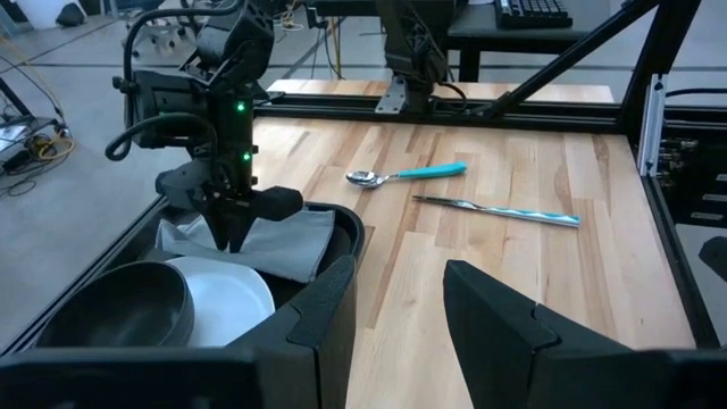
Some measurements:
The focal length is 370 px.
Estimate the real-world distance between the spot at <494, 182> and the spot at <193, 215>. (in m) From the spot at <494, 182> to the spot at <193, 215> it is 0.485 m.
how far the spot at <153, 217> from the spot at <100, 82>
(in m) distance from the spot at <153, 217> to the spot at <100, 82> is roughly 3.745 m
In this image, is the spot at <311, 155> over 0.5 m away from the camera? yes
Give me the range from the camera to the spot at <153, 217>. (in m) The scene depth at the spot at <153, 217> is 0.574 m.
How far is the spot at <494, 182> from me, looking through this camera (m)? The picture puts the spot at <494, 182> at a depth of 0.573 m.
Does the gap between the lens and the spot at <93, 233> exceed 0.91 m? yes
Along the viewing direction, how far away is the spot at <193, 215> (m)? Measured from the camera, the spot at <193, 215> is 0.597 m away.
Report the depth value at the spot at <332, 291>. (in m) The spot at <332, 291> appears at a camera distance of 0.081 m.
